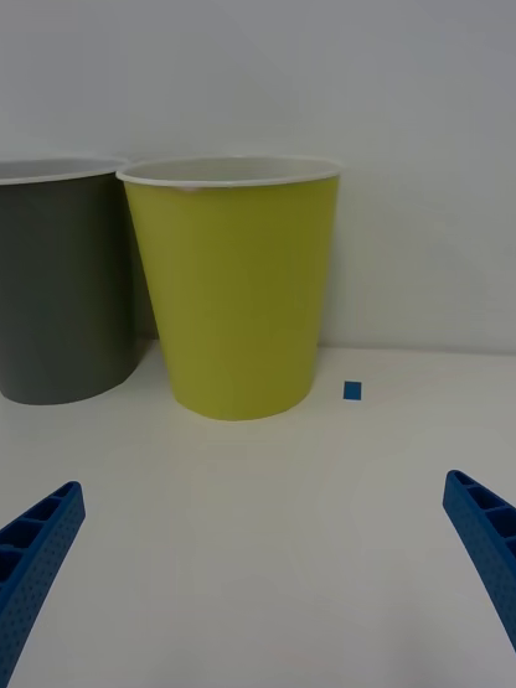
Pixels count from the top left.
- Point to the gray bin, then give the depth in cm. Don't guess: give "None" if it isn't shown.
- column 50, row 301, 45.6 centimeters
- Locate the light green bin and estimate the distance from the camera (cm). Don't guess: give "None" if it isn't shown.
- column 235, row 301, 41.9 centimeters
